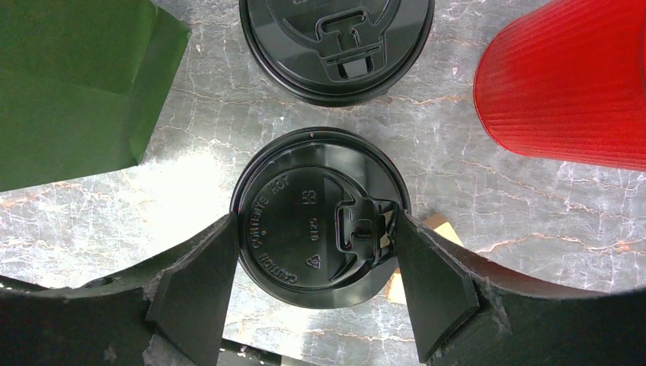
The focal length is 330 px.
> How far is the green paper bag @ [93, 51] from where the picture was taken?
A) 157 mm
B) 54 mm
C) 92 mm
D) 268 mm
A
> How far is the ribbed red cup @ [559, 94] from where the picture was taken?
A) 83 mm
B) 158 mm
B
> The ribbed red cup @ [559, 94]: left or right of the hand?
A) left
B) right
B
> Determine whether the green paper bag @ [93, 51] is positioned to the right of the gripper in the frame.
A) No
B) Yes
A
